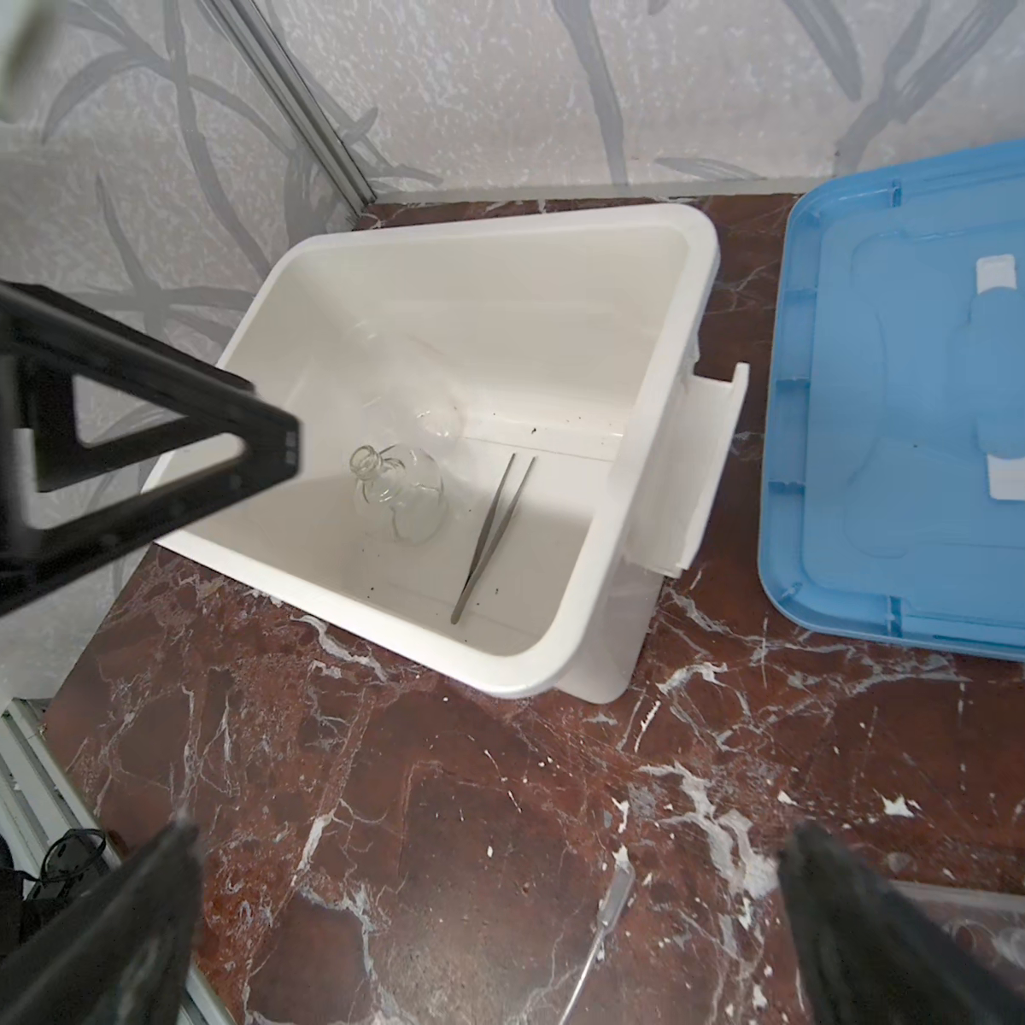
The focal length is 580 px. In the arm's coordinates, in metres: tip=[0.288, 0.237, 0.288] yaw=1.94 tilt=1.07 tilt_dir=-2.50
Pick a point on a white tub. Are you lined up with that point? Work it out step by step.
White tub: pixel (559, 304)
Going straight down, the gripper lands at: (706, 868)
Gap right in the picture ≈ -0.014 m
Gap up in the picture ≈ 0.284 m
Picture right, in the arm's axes = (cos(yaw), sin(yaw)) = (cos(1.94), sin(1.94)) = (-0.361, 0.933)
Picture up, in the arm's axes = (-sin(yaw), cos(yaw)) = (-0.933, -0.361)
Move = gap right × picture right + gap up × picture up = -0.014 × (-0.361, 0.933) + 0.284 × (-0.933, -0.361) = (-0.260, -0.116) m
Target = tip + move = (0.288, 0.237) + (-0.260, -0.116) = (0.028, 0.121) m
Length of the move = √((-0.260)² + (-0.116)²) = 0.285 m
Lined up (within 0.02 m)? 0.285 ≥ 0.02, so no
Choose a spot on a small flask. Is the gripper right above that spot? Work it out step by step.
Small flask: pixel (405, 514)
Going straight down, the gripper lands at: (706, 868)
Gap right in the picture ≈ -0.194 m
Gap up in the picture ≈ 0.250 m
Picture right, in the arm's axes = (cos(yaw), sin(yaw)) = (cos(1.94), sin(1.94)) = (-0.361, 0.933)
Picture up, in the arm's axes = (-sin(yaw), cos(yaw)) = (-0.933, -0.361)
Move = gap right × picture right + gap up × picture up = -0.194 × (-0.361, 0.933) + 0.250 × (-0.933, -0.361) = (-0.163, -0.271) m
Target = tip + move = (0.288, 0.237) + (-0.163, -0.271) = (0.125, -0.034) m
Length of the move = √((-0.163)² + (-0.271)²) = 0.316 m
Lined up (within 0.02 m)? 0.316 ≥ 0.02, so no
